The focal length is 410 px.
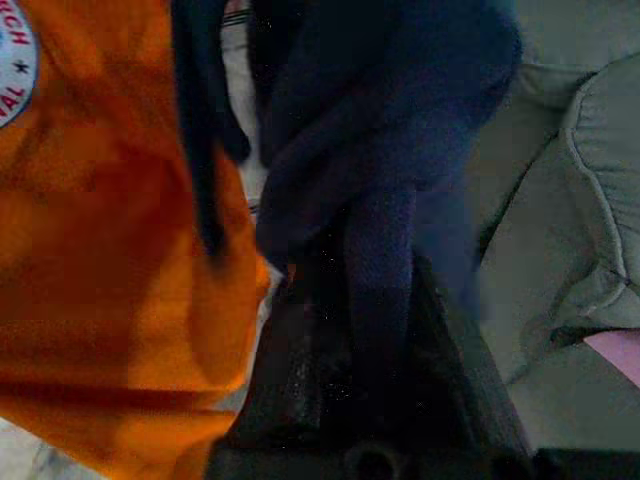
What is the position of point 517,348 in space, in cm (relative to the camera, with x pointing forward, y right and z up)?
(44.8, 21.9, -12.5)

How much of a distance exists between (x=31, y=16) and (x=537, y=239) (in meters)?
0.43

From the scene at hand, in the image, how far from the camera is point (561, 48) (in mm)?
402

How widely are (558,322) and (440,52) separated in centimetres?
40.3

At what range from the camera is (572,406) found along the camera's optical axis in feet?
1.24

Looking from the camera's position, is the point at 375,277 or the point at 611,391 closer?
the point at 375,277

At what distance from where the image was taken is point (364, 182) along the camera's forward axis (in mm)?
67

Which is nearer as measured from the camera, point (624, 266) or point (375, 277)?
point (375, 277)

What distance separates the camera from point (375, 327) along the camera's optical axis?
6.6 cm

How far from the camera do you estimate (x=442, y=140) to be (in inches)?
2.73

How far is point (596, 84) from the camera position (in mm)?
373

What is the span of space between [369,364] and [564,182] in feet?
1.25

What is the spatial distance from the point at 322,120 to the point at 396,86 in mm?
14

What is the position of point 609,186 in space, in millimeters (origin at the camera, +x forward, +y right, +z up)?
(356, 255, 43)

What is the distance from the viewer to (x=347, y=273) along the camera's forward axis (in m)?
0.07

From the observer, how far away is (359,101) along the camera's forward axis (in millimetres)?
69

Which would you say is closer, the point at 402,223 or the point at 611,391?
the point at 402,223

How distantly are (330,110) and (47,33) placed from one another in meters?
0.23

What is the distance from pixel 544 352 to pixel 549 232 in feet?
0.41

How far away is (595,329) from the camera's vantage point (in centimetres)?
37.1

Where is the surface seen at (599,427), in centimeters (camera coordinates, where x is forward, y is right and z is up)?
(35.5, 24.5, -16.8)
